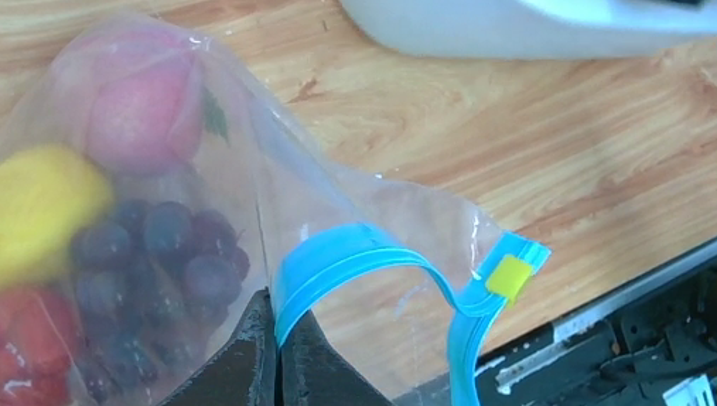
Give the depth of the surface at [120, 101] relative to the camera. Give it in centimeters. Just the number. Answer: 31.4
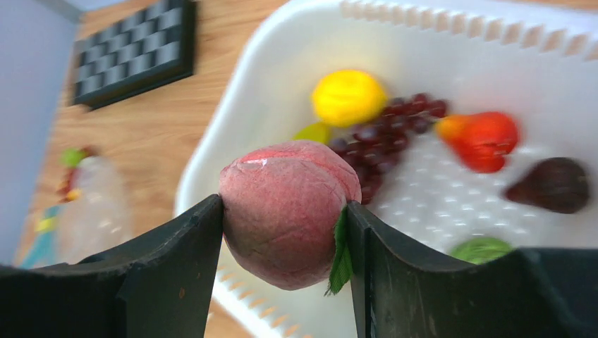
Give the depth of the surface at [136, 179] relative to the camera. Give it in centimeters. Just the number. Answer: 54.7
